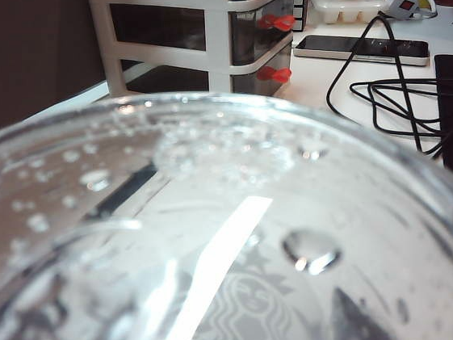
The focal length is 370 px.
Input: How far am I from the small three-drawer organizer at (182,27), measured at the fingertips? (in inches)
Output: 10.4in
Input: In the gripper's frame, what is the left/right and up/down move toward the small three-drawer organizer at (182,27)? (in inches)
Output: left by 1.1in, up by 1.0in
